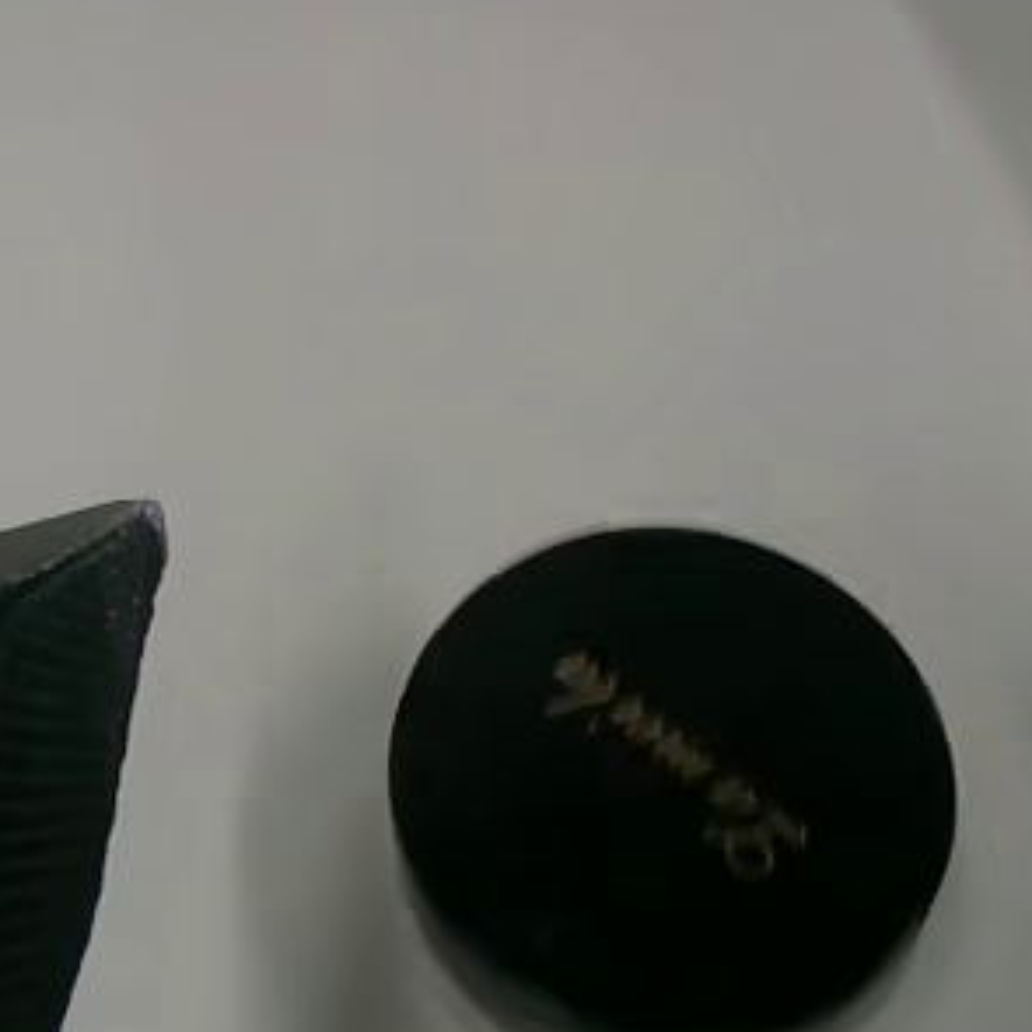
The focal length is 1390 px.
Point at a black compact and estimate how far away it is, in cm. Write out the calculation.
Pixel: (673, 774)
Opposite edges: (474, 595), (865, 986)
Apparent span = √((865 - 474)² + (986 - 595)²) = 553 px
Physical span ≈ 4.8 cm
Depth = focal length × physical span / apparent span = 1390 × 4.8 / 553 = 12.1 cm
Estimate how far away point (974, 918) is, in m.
0.120
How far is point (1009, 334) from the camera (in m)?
0.177
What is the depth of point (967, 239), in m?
0.191
